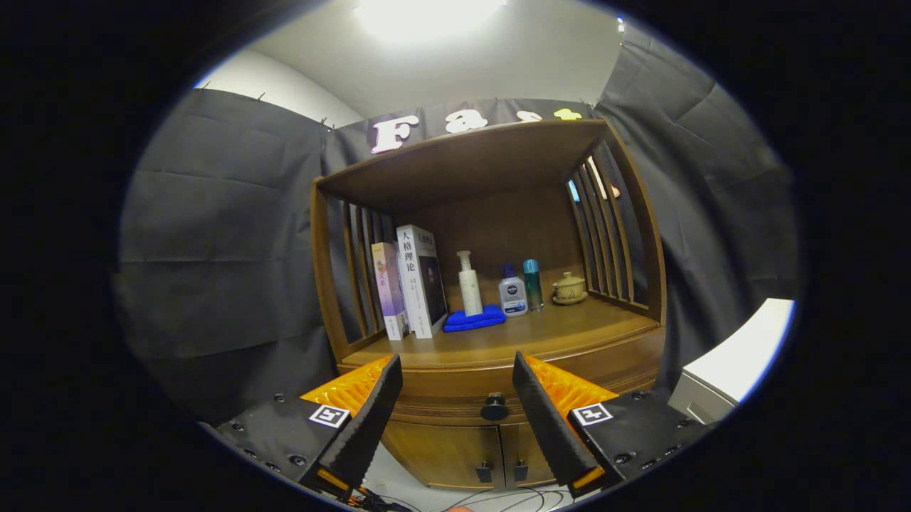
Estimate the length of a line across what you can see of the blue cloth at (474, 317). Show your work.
True span ≈ 13.5 cm
Edge pixels: (445, 323), (502, 312)
Span in the image = √((502 − 445)² + (323 − 312)²) = 58 px
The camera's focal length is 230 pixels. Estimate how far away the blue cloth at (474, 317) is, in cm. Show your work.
Depth = focal length × true span / span in the image = 230 × 13.5 / 58 = 53.5 cm
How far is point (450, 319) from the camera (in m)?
0.532
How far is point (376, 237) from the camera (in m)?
0.595
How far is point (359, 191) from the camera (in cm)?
47.0
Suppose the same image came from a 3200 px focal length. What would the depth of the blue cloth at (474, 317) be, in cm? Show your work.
Depth = focal length × true span / span in the image = 3200 × 13.5 / 58 = 744.8 cm
